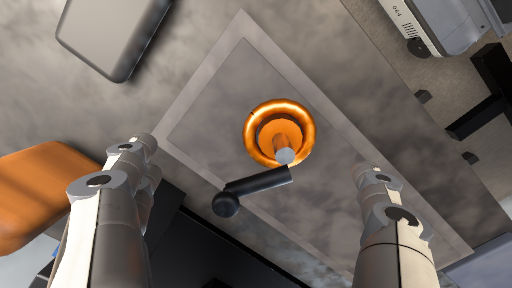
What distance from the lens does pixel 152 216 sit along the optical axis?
0.236 meters

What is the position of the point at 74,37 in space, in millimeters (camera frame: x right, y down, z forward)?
(-196, -115, 198)

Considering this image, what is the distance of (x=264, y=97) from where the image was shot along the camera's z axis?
220 mm

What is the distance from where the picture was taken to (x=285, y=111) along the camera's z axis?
0.635 feet

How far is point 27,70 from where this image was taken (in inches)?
9.25

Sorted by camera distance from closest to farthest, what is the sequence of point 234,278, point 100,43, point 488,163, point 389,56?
point 100,43 → point 234,278 → point 389,56 → point 488,163

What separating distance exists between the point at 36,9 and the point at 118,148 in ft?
0.872

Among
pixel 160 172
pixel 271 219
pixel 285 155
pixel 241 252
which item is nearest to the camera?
pixel 160 172

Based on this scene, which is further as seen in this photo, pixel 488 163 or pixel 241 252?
pixel 488 163

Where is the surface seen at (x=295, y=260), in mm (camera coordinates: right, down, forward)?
(79, 232, 363)

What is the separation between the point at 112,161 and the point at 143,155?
0.62 inches

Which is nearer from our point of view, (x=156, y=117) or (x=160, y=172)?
(x=160, y=172)

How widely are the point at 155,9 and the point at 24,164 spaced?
0.764 feet

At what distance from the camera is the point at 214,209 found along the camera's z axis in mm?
126

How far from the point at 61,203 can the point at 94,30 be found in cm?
20.0

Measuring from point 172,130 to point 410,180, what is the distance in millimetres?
364

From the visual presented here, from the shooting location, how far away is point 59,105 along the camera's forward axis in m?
0.252

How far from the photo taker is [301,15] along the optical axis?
208mm

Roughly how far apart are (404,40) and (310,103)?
3.249ft

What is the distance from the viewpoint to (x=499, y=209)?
30.7 cm

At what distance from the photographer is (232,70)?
20.9cm

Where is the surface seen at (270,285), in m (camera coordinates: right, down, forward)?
(0.029, 0.287, 0.371)

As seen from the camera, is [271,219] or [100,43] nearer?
[100,43]
